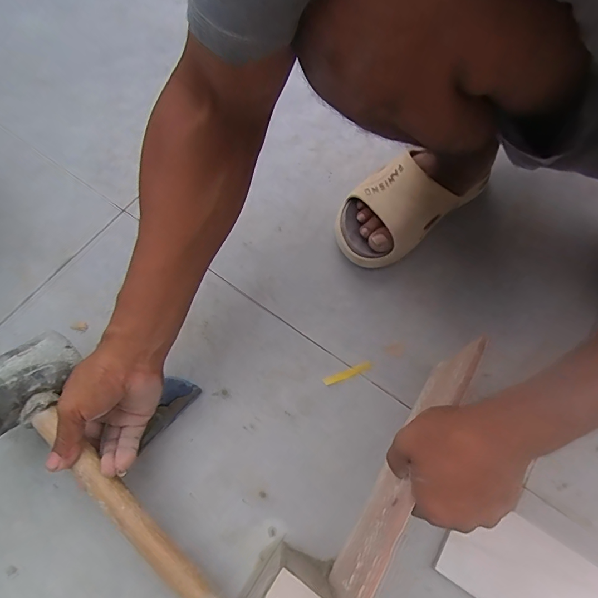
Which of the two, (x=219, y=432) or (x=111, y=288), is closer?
(x=219, y=432)

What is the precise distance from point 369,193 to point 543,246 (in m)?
0.263

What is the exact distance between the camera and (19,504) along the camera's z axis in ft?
1.338

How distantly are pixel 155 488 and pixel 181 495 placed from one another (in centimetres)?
2.8

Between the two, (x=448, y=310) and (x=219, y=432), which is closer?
(x=219, y=432)

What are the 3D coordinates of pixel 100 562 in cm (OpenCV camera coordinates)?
(-19.2, 25.5, 38.5)

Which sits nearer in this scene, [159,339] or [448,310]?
[159,339]

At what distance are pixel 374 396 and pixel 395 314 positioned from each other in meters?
0.105

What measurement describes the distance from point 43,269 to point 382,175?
450mm

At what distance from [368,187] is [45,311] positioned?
425 mm

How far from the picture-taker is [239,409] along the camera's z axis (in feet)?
1.484

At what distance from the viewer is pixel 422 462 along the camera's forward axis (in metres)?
0.291

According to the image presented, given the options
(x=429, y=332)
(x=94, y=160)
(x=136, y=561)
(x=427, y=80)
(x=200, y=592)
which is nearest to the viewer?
(x=427, y=80)

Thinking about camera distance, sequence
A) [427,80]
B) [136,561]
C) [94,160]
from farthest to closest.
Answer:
[94,160] > [136,561] > [427,80]

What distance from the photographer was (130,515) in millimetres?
351

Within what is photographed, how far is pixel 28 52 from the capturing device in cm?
69.9

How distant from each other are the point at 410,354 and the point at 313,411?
136 millimetres

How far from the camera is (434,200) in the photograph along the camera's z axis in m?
0.487

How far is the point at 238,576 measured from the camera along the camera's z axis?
0.387 m

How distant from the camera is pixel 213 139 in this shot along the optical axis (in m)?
0.313

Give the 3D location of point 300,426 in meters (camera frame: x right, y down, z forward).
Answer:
(0.002, 0.144, 0.449)

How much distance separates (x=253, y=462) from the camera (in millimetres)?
432

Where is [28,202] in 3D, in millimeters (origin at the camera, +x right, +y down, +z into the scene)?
(-352, -125, 518)
